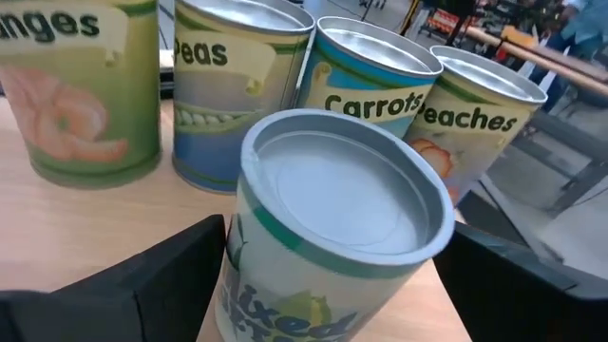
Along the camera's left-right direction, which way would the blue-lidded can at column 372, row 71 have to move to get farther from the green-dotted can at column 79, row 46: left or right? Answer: right
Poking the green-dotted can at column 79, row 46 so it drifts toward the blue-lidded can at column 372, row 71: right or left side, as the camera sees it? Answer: left
